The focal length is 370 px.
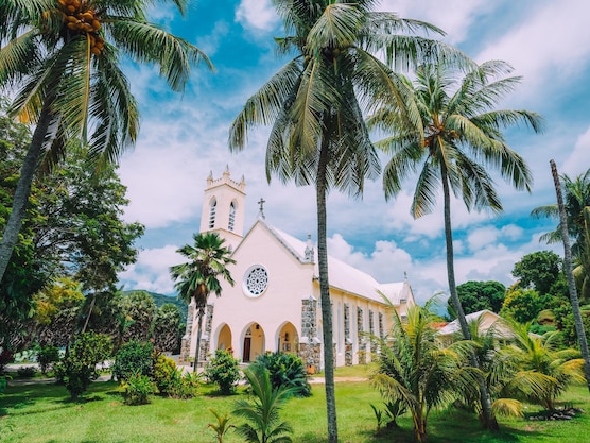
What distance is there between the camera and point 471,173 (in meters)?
11.7

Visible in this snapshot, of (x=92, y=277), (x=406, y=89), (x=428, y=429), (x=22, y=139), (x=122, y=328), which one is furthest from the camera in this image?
(x=122, y=328)

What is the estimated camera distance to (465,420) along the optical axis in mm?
10646

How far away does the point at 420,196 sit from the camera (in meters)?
12.4

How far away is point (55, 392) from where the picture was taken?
15.4m

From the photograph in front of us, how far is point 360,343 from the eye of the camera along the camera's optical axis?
1179 inches

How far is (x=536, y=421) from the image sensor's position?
1039cm

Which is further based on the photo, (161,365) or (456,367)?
(161,365)

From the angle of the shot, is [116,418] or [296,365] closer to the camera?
[116,418]

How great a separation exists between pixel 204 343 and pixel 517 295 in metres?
30.8

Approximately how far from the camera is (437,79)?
36.5 feet

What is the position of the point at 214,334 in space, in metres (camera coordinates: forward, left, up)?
(28.56, 6.13, -8.61)

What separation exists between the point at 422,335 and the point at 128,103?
8532 mm

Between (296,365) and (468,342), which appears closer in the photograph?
(468,342)

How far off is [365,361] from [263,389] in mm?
23973

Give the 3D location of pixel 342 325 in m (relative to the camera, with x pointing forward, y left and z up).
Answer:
(27.93, -3.53, -7.78)

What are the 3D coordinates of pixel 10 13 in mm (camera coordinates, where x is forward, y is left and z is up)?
(6112, 4673, 3411)

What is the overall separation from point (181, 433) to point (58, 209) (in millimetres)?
11182

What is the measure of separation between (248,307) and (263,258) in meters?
3.72

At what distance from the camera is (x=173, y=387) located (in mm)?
14744

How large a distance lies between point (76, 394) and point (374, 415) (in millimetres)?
10697

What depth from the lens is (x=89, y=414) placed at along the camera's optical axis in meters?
11.4

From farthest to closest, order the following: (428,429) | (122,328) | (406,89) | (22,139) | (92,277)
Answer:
(122,328) → (92,277) → (22,139) → (428,429) → (406,89)
